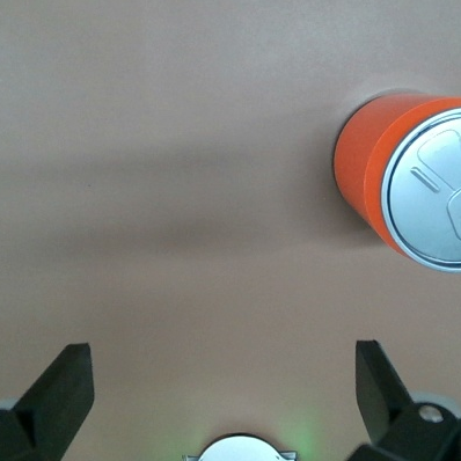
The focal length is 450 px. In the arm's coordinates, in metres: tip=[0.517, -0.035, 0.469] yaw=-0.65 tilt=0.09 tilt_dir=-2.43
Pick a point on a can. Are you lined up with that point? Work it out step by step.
Can: at (445, 174)
Where the gripper would land: (249, 158)
Error right in the picture ≈ 0.191 m
Error up in the picture ≈ 0.013 m (measured in the arm's xy plane; from this camera angle, the point appears below the landing spot)
Picture right, in the arm's axes = (cos(yaw), sin(yaw)) = (cos(-0.65), sin(-0.65)) = (0.796, -0.605)
Picture up, in the arm's axes = (-sin(yaw), cos(yaw)) = (0.605, 0.796)
Move = error right × picture right + error up × picture up = 0.191 × (0.796, -0.605) + 0.013 × (0.605, 0.796) = (0.160, -0.105) m
New position = tip + move = (0.517, -0.035) + (0.160, -0.105) = (0.677, -0.140) m
Length of the move = √(0.160² + (-0.105)²) = 0.191 m
Lined up (within 0.02 m)? 0.191 ≥ 0.02, so no
